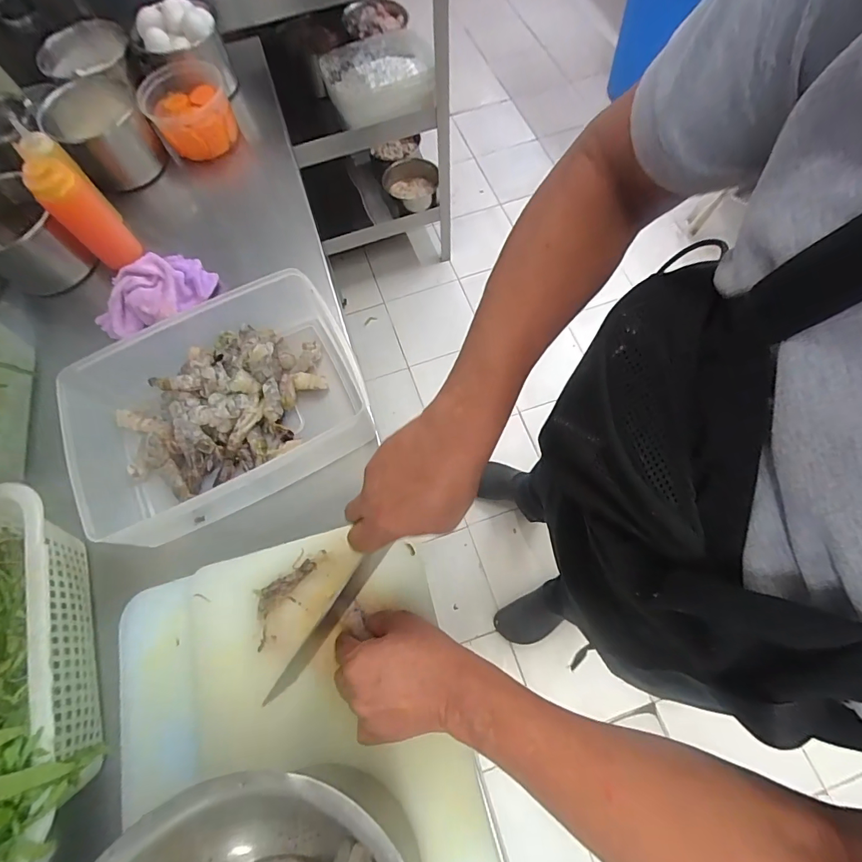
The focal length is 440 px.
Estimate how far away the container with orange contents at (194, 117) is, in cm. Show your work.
Opposite edges: (166, 64), (214, 160)
Physical span: about 19.1 cm
Span in the image = sqrt((214 - 166)^2 + (160 - 64)^2) = 107 px
Distance = focal length * physical span / span in the image = 440 * 19.1 / 107 = 78.5 cm
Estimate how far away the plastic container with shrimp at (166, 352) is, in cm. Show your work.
Opposite edges: (68, 476), (351, 350)
Physical span: about 39.7 cm
Span in the image = sqrt((351 - 68)^2 + (476 - 350)^2) = 310 px
Distance = focal length * physical span / span in the image = 440 * 39.7 / 310 = 56.3 cm
